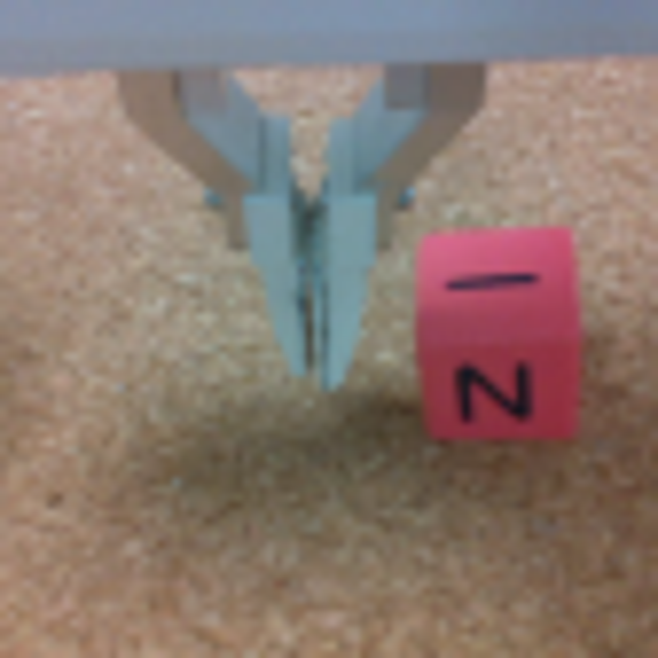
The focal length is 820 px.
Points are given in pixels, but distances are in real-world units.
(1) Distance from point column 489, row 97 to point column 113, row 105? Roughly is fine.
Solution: around 14 cm
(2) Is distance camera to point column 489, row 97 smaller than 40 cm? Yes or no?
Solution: yes
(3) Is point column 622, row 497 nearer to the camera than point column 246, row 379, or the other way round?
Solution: point column 622, row 497
